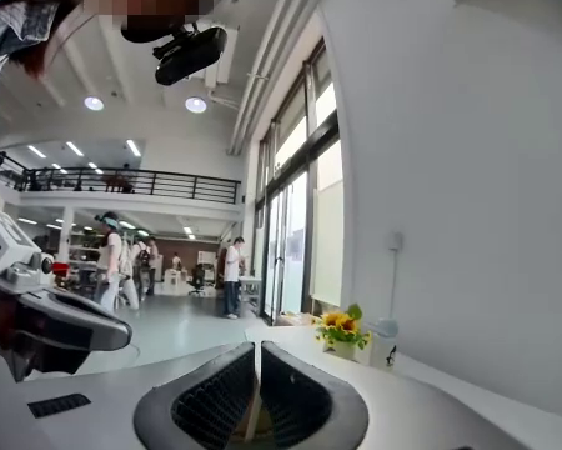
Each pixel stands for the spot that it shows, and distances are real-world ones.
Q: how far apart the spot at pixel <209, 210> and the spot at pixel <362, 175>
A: Straight line: 13.2ft.
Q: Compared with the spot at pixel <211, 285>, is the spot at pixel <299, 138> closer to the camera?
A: yes
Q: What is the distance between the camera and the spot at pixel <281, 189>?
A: 10.9ft or so.
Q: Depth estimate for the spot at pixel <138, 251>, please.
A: Depth: 10.8ft.
